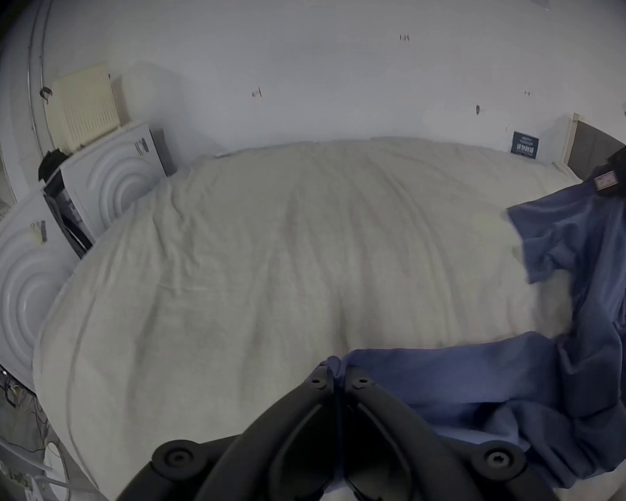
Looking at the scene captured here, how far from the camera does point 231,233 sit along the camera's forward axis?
0.392 metres

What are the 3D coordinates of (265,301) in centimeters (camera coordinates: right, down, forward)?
(-5.8, 6.1, 26.3)

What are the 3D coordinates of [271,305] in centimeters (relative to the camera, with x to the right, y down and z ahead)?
(-5.0, 6.4, 25.7)

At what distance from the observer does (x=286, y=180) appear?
1.767ft

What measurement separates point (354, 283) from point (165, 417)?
27.6 centimetres

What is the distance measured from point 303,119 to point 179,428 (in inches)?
42.33

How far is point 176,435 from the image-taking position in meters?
0.150

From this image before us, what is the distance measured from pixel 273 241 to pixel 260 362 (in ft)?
0.631

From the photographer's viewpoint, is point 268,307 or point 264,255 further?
point 264,255

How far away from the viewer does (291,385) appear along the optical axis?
182mm

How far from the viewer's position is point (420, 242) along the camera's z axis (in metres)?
0.300

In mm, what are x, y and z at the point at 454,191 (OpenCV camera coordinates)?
(298, -134, 406)

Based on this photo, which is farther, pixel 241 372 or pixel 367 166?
pixel 367 166

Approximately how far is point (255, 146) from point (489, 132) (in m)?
1.122

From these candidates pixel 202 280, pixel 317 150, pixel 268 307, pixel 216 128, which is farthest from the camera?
pixel 216 128

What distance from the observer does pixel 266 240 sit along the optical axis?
1.165 feet

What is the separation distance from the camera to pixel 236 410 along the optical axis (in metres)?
0.170

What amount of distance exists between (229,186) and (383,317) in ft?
1.762

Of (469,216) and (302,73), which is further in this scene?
(302,73)

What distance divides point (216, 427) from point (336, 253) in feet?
0.843

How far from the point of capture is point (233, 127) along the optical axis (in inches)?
38.16

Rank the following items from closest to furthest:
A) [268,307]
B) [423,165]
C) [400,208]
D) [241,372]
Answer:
[241,372] → [268,307] → [400,208] → [423,165]

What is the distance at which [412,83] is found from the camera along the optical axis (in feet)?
2.318
